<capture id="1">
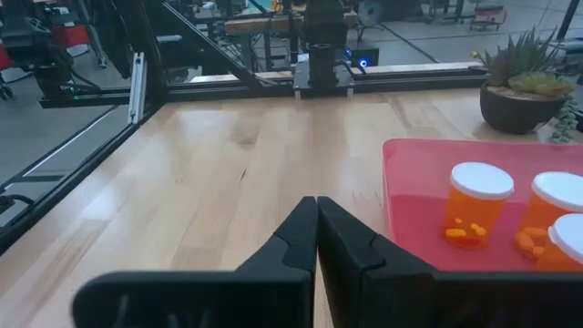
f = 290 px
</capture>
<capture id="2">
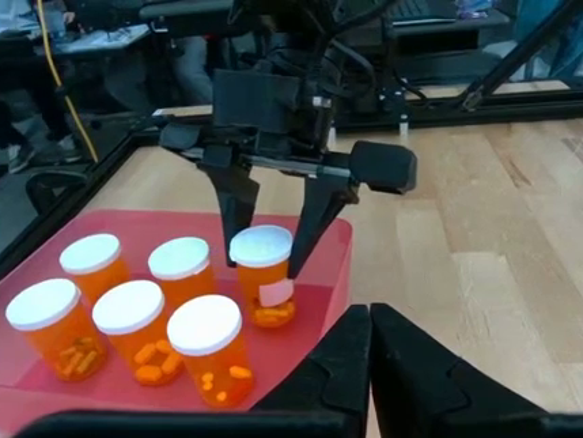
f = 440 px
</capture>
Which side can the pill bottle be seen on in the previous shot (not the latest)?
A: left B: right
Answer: B: right
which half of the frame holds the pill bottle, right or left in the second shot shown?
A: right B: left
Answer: B: left
